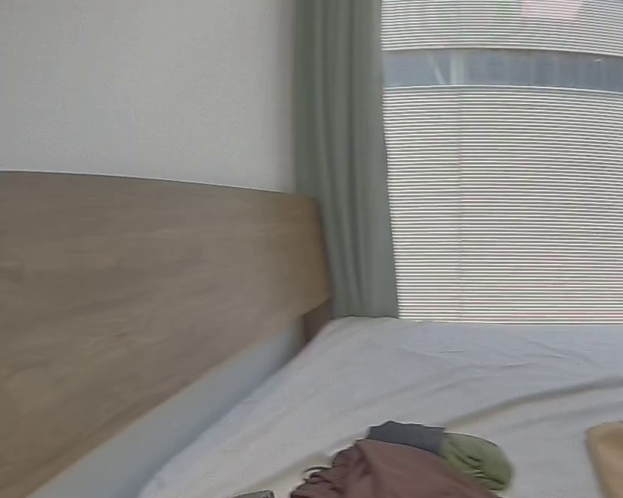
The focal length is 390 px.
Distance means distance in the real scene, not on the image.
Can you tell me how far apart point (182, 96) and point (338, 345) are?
805mm

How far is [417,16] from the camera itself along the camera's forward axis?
4.992 ft

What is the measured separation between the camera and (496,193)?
1427 mm

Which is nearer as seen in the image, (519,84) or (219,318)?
(219,318)

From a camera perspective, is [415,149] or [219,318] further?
[415,149]

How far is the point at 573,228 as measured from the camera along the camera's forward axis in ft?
4.328

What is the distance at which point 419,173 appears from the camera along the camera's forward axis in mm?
1538

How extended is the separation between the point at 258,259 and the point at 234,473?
603 millimetres

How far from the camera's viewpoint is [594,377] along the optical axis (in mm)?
735

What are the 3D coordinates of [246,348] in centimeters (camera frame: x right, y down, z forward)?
(-16.8, 24.2, 97.7)

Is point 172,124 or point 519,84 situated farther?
point 519,84

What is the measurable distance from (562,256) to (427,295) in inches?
23.19

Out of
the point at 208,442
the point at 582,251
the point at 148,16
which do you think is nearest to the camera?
the point at 208,442

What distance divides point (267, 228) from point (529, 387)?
829mm

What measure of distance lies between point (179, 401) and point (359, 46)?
50.75 inches

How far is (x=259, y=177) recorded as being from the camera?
1.266m

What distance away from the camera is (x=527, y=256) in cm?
139.2

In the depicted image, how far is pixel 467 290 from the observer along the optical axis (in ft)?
4.865

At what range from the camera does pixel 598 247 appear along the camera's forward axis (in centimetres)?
128.1

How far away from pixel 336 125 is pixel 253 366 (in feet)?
2.924

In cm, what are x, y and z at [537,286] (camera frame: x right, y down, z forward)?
(90.3, 13.7, 138.3)

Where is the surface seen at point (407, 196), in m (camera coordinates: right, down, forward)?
(0.378, -0.220, 1.554)

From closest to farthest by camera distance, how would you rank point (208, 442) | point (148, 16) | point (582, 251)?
point (208, 442) → point (148, 16) → point (582, 251)
